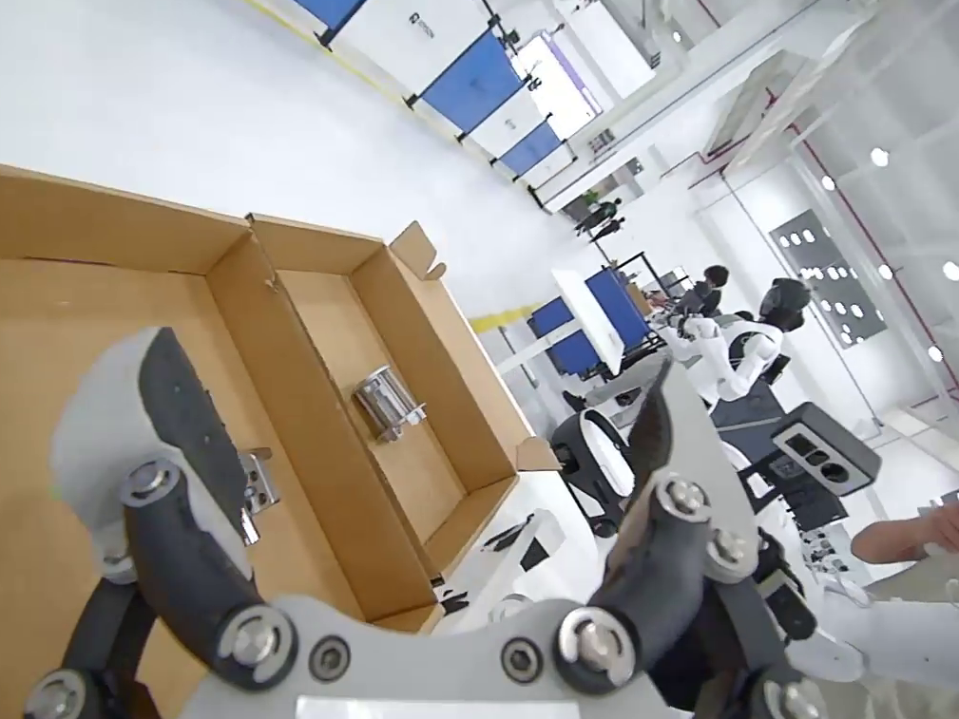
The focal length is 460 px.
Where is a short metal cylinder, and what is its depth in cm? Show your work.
Pixel: (385, 397)
Edge pixels: (367, 376), (404, 426)
Span in the image = sqrt((404 - 367)**2 + (426 - 376)**2) = 62 px
Physical span ~ 5.8 cm
Distance from the camera = focal length * physical span / span in the image = 460 * 5.8 / 62 = 43.0 cm
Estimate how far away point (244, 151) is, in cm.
177.6
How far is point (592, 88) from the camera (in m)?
6.001
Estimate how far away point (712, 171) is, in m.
6.444
